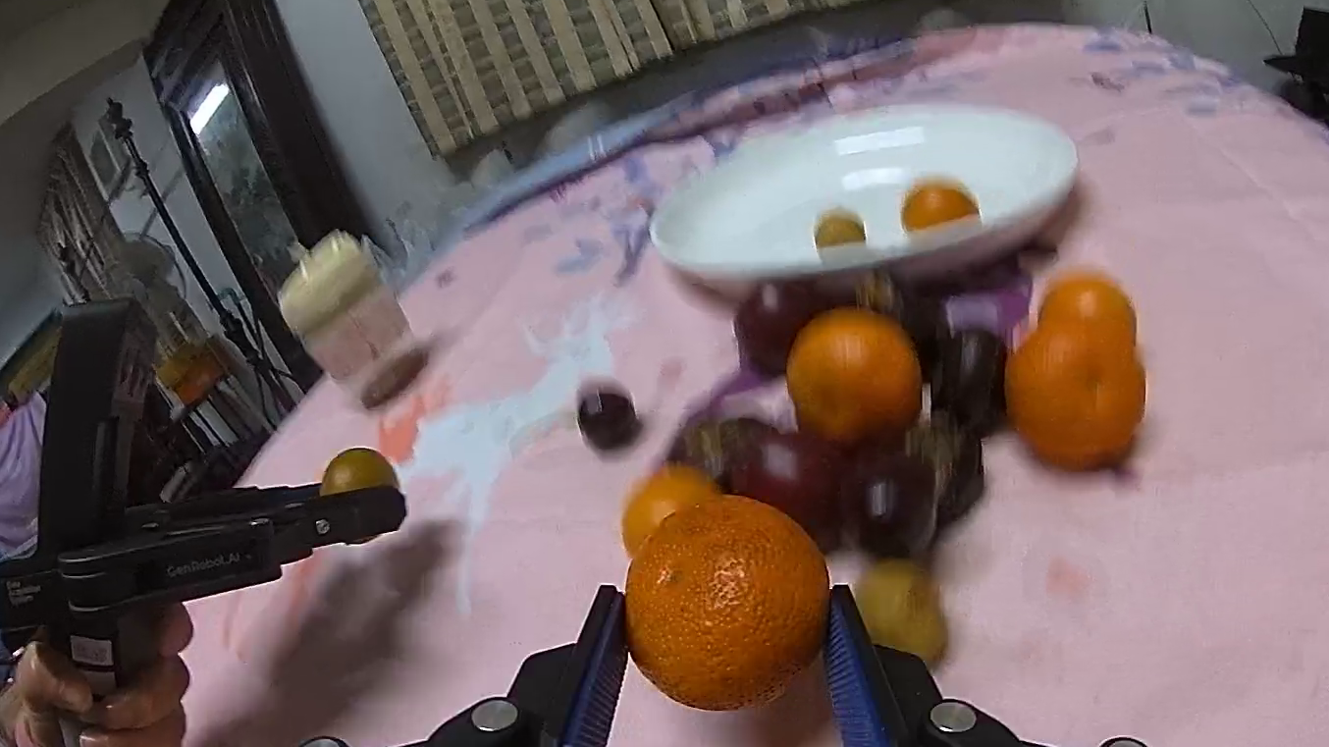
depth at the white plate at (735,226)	378mm
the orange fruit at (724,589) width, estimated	38mm
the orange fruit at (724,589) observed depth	105mm
